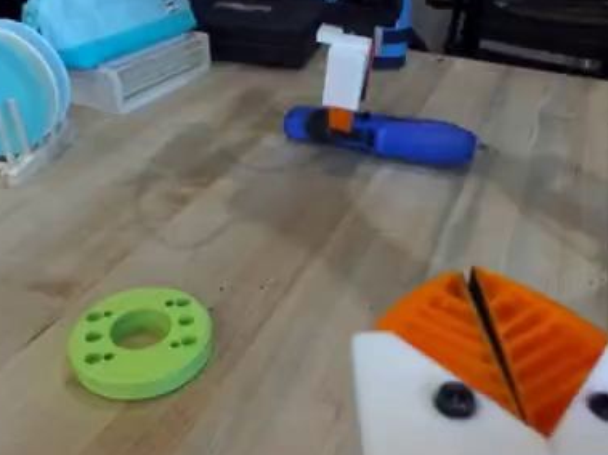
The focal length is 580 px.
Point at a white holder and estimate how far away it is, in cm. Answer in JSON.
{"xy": [23, 161], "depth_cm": 56.7}
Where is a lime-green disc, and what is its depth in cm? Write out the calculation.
Position in the image: (140, 334)
Endpoints: (69, 344), (210, 344)
Size in the image = 210 - 69 = 141 px
True size ≈ 8.8 cm
Depth = focal length * true size / size in the image = 580 * 8.8 / 141 = 36.2 cm
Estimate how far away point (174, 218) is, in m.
0.525
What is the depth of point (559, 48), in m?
1.704
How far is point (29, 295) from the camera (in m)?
0.434
